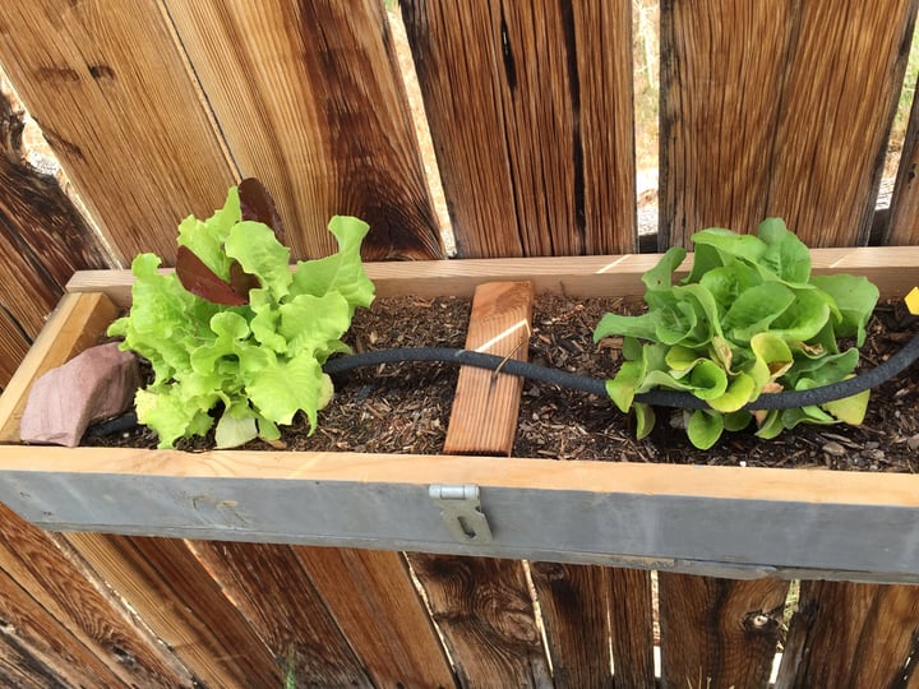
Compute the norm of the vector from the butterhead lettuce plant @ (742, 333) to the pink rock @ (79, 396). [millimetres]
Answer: I get 436mm.
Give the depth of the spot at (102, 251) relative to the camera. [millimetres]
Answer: Roughly 931mm from the viewpoint.
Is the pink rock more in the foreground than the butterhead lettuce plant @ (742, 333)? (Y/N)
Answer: N.
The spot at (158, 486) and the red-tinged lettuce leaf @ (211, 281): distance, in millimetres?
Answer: Roughly 142mm.
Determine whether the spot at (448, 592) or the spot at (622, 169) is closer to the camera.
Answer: That's the spot at (622, 169).
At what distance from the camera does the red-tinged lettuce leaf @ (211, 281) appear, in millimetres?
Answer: Roughly 776mm.
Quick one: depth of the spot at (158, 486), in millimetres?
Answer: Close to 808mm.
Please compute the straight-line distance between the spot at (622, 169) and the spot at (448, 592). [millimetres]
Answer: Estimated: 383mm.
